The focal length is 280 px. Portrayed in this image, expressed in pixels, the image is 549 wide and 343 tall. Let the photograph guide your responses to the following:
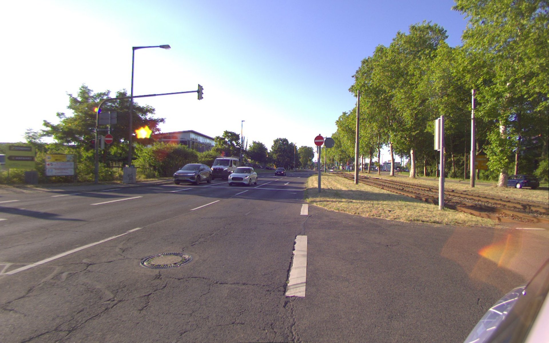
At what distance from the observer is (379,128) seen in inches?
2121

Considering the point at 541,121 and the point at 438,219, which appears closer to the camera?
the point at 438,219

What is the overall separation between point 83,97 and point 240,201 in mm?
18552

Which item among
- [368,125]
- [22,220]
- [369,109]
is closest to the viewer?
[22,220]

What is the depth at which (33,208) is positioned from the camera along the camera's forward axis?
29.7 feet

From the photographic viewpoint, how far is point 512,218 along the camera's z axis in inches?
350

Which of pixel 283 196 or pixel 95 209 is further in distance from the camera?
pixel 283 196

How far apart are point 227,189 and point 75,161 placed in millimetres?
10269

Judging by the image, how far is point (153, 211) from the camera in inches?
355

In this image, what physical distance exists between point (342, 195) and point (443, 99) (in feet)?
79.6

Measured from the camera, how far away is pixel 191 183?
23.5 meters

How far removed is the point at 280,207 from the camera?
10671mm

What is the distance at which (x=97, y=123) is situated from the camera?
1829 cm

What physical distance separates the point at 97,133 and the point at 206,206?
14505 mm

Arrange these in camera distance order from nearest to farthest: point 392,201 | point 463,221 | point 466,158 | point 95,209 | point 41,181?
point 463,221 < point 95,209 < point 392,201 < point 41,181 < point 466,158

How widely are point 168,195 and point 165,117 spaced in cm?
1253

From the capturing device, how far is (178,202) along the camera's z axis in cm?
1122

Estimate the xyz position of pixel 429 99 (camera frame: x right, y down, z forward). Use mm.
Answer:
(17684, -7398, 31660)

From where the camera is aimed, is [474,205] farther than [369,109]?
No

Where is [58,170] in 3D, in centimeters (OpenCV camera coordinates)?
(-1323, 15, 1766)

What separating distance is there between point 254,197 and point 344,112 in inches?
2742

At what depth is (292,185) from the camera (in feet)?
75.0

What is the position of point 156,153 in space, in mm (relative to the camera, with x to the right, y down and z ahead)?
(-12024, -1524, 29849)
